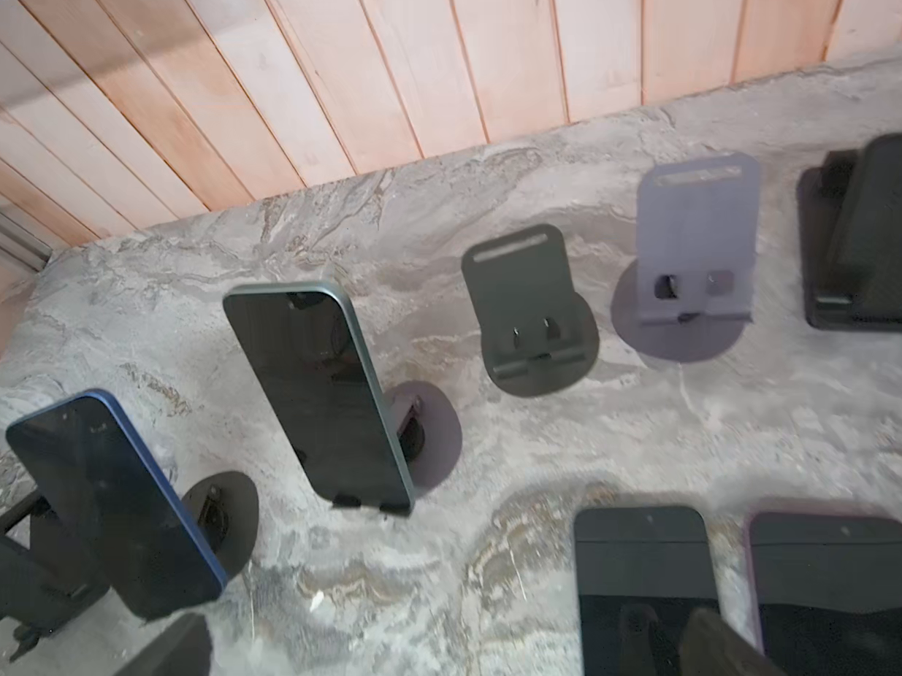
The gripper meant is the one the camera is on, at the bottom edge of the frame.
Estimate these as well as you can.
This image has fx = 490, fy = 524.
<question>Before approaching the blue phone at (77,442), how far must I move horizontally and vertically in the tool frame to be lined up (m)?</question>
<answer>Left by 0.220 metres, then down by 0.079 metres.</answer>
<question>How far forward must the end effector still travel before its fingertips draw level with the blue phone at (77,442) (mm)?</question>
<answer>172 millimetres.</answer>
